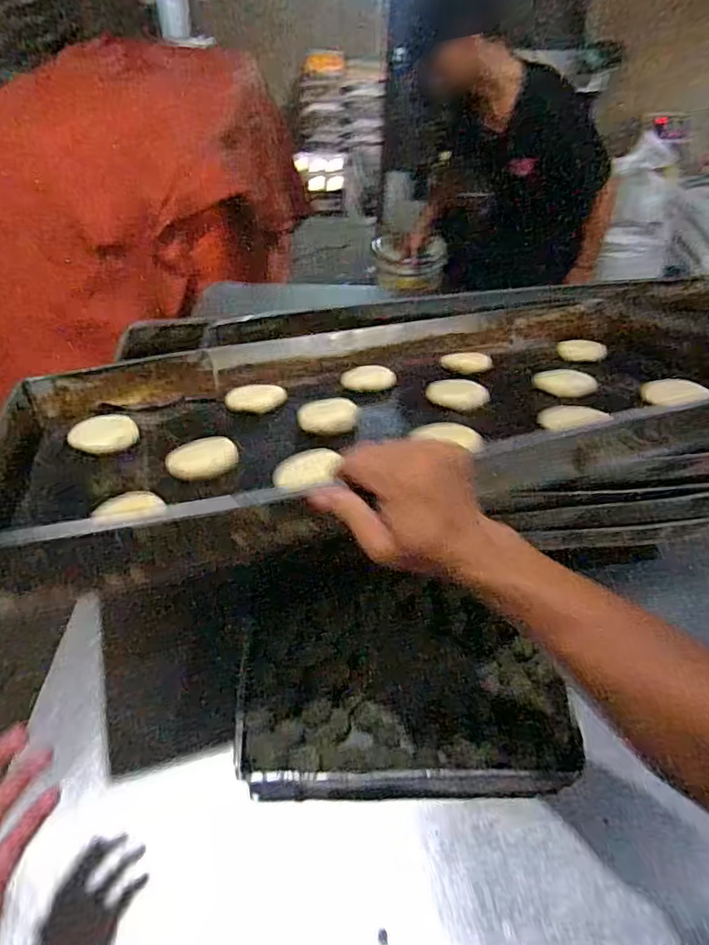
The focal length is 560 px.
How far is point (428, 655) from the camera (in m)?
0.620
